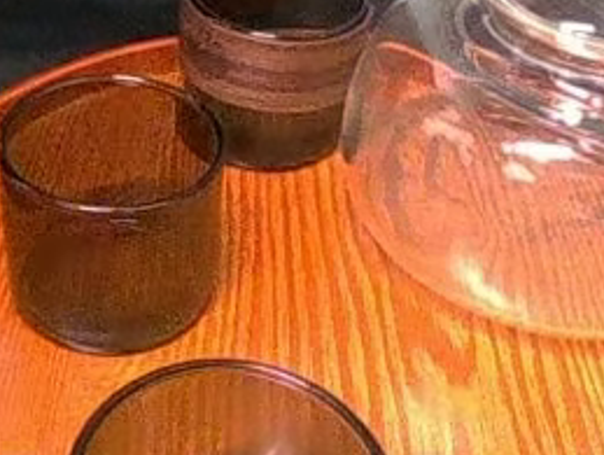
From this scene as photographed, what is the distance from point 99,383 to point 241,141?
0.116 m

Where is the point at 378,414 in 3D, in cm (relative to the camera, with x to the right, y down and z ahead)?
(2.1, 5.4, 27.1)

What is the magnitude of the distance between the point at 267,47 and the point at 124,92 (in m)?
0.056

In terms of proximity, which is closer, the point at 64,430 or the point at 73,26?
the point at 64,430

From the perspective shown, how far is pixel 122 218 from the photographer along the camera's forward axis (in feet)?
0.782

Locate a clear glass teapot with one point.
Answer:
(581,152)

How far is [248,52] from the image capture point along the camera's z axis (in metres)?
0.316

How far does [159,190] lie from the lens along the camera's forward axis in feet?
0.997

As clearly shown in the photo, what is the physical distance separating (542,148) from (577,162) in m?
0.010

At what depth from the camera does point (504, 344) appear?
0.981 feet

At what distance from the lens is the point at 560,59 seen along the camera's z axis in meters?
0.269

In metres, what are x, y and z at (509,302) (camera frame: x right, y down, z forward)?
(0.062, 0.023, 0.289)

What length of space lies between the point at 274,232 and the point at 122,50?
0.113 m

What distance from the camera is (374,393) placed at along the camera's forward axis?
27.7 cm

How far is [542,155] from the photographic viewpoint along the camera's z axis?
270 mm

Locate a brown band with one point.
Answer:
[271, 59]

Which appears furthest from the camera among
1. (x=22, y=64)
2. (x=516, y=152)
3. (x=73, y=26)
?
(x=73, y=26)

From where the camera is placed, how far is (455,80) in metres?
0.284

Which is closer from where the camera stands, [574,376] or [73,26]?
[574,376]
